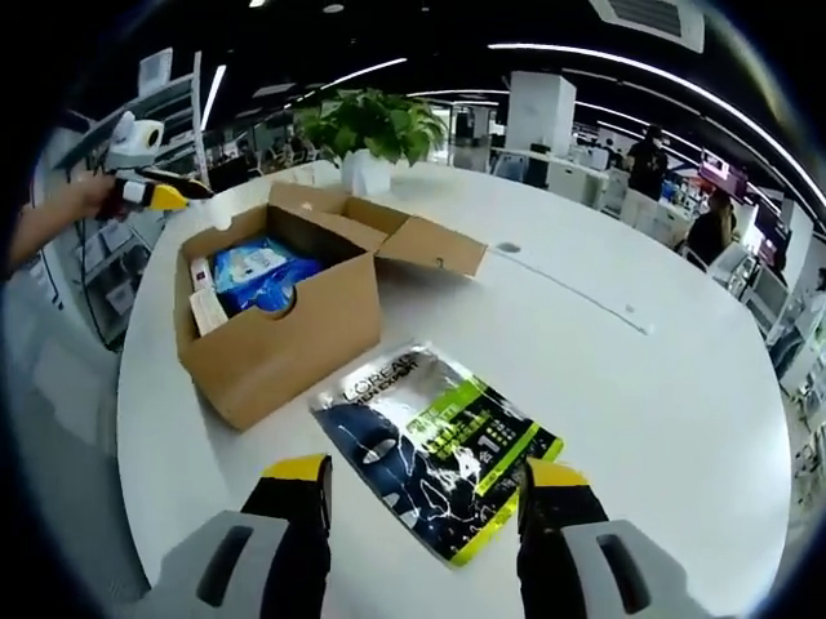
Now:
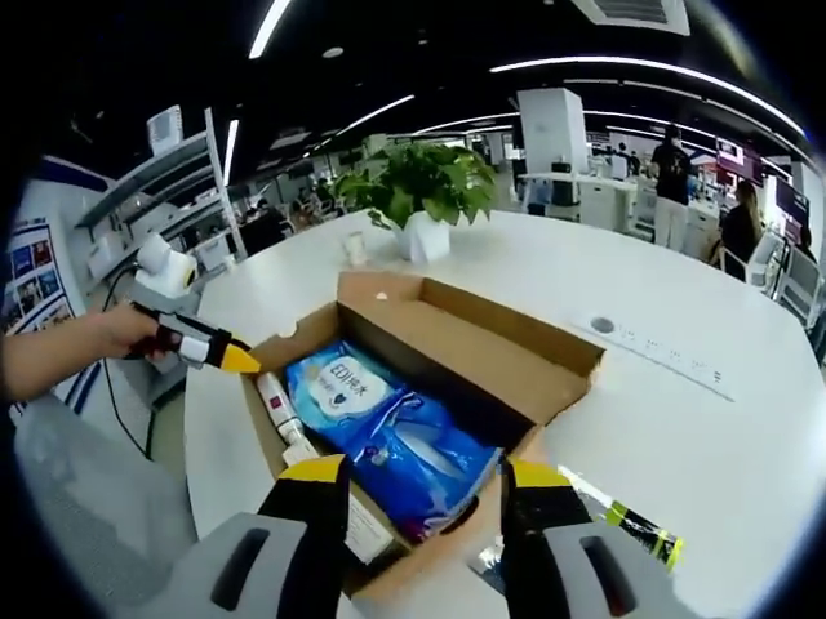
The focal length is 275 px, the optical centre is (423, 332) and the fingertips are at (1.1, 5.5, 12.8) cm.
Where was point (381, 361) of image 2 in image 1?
[290, 248]
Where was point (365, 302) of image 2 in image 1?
[291, 205]
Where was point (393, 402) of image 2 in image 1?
[282, 266]
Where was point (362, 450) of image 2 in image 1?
[249, 297]
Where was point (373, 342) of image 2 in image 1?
[289, 235]
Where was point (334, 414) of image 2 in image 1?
[241, 281]
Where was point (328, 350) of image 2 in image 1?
[253, 244]
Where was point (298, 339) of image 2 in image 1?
[231, 232]
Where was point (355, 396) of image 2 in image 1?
[260, 268]
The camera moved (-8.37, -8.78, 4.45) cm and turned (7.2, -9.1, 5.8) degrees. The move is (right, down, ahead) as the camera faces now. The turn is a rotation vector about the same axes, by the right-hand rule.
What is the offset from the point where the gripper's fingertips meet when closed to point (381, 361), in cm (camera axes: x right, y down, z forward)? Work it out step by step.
In image 1: (290, 248)
Lens distortion: too large to triangulate
Estimated depth: about 30.2 cm
Right of the camera = (x - centre x) * depth / focal length = (381 - 423) * 30.2 / 275 = -4.6 cm
Down from the camera = (y - centre y) * depth / focal length = (361 - 332) * 30.2 / 275 = 3.2 cm
From the fingertips = (right, down, depth) - fingertips = (-4.6, 3.2, 30.2) - (1.1, 5.5, 12.8) = (-5.7, -2.3, 17.4) cm
Would closing now pinch that exact spot? no
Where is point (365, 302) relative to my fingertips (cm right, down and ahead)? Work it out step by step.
In image 1: (291, 205)
Lens distortion: too large to triangulate
Estimated depth: about 36.0 cm
Right of the camera: about -7.8 cm
Down from the camera: about -4.0 cm
From the fingertips = (right, down, depth) - fingertips = (-7.8, -4.0, 36.0) - (1.1, 5.5, 12.8) = (-8.9, -9.5, 23.2) cm
Would closing now pinch that exact spot? no
